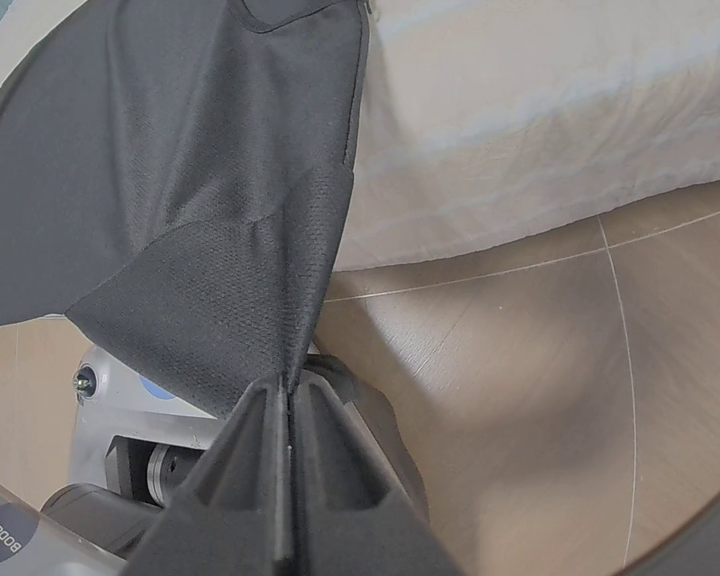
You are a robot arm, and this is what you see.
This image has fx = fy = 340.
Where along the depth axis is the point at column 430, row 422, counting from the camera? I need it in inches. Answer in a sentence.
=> The z-distance from the camera to the point at column 430, row 422 is 21.5 in.
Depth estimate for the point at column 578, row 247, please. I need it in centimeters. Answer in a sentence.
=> The point at column 578, row 247 is at a depth of 52.1 cm.
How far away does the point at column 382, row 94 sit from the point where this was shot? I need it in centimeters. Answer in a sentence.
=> The range from the camera to the point at column 382, row 94 is 16.6 cm.
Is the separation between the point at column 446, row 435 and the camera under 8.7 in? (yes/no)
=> No
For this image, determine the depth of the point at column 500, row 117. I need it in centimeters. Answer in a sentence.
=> The range from the camera to the point at column 500, row 117 is 16.5 cm.
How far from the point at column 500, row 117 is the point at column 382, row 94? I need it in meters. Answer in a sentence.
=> A string stretched from the point at column 382, row 94 to the point at column 500, row 117 would measure 0.065 m.
